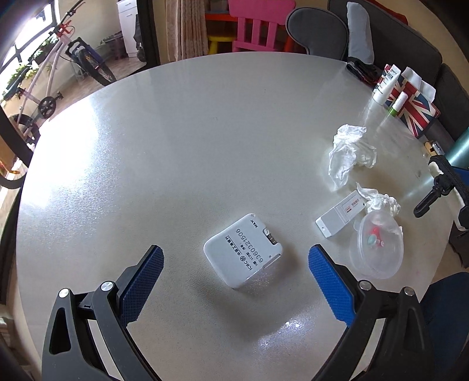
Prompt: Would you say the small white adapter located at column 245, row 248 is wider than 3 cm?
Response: Yes.

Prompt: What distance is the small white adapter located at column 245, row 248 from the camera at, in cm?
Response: 12.2 cm.

